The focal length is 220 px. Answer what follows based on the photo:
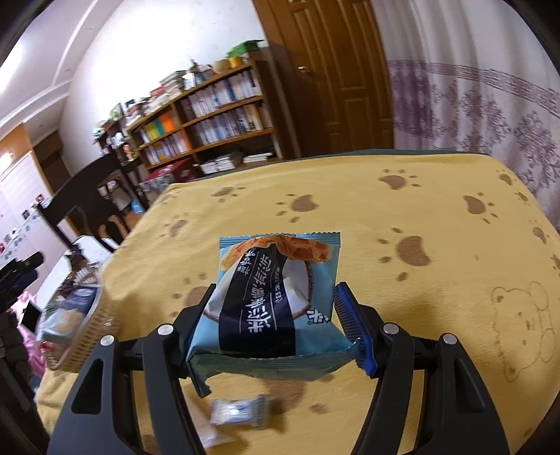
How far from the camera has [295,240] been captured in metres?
0.119

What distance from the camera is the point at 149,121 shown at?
5.562 ft

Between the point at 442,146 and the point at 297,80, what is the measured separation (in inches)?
43.36

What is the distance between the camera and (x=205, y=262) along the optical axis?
274mm

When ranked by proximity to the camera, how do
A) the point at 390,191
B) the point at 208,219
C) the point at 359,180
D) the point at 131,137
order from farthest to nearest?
the point at 131,137, the point at 208,219, the point at 359,180, the point at 390,191

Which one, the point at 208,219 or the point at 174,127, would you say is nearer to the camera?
the point at 208,219

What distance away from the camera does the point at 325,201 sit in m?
0.300

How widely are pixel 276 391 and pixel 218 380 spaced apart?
0.179ft

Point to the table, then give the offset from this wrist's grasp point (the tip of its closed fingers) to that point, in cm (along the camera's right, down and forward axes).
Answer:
[403, 217], offset (15.3, -5.3, 10.5)

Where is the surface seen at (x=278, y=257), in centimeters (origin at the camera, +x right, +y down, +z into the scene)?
(0.0, 1.3, 10.6)

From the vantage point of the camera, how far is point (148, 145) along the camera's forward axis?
186.2 cm

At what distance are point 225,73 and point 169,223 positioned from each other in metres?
1.358

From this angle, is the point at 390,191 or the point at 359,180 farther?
the point at 359,180

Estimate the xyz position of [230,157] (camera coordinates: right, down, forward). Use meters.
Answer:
(-0.402, -0.611, 1.698)

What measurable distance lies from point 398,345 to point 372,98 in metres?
1.632

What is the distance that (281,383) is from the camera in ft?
0.465

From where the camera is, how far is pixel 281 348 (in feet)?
0.227

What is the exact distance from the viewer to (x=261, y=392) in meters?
0.139
